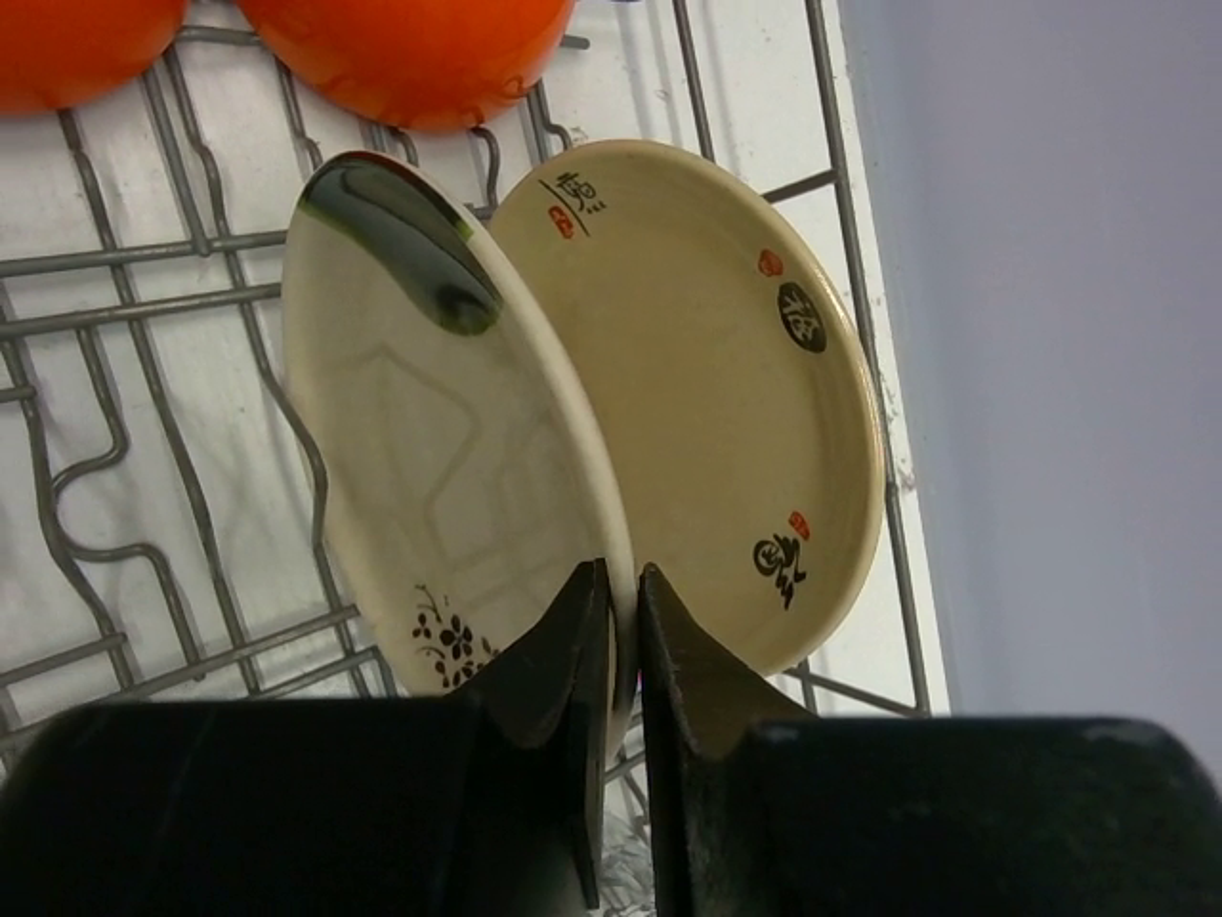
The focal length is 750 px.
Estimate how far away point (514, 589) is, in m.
0.19
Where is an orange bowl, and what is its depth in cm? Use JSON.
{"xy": [426, 65], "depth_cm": 20.9}
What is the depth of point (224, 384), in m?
0.22
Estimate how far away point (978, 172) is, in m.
0.36
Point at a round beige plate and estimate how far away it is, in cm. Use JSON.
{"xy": [697, 316], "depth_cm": 19.4}
